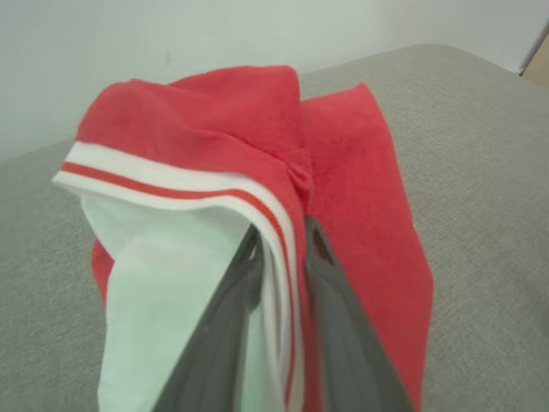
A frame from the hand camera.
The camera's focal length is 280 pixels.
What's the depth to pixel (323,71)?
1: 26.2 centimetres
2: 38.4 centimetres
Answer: 2
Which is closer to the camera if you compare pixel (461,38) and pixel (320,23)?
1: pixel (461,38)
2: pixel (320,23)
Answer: 2
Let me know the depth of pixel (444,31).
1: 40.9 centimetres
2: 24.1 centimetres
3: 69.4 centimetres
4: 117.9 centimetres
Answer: 3
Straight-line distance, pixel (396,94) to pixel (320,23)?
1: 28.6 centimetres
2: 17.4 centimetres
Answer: 1
